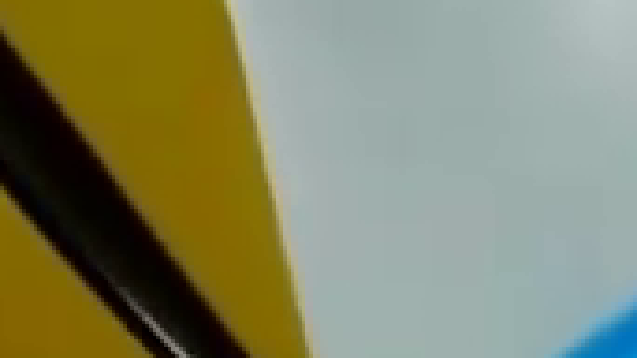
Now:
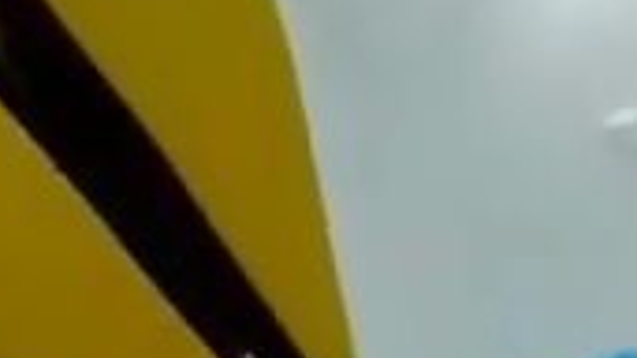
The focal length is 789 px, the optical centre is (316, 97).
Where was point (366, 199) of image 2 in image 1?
[487, 116]
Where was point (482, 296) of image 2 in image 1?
[610, 196]
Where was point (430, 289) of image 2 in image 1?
[561, 192]
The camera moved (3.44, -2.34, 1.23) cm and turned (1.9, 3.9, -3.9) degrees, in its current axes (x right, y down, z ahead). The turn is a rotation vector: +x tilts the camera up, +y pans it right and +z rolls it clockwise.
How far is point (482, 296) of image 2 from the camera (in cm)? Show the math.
Same point in image 1: (610, 196)
Lens distortion: too large to triangulate
Depth ≈ 34.0 cm
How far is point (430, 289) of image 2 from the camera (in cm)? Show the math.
Same point in image 1: (561, 192)
Lens distortion: too large to triangulate
Depth ≈ 34.2 cm
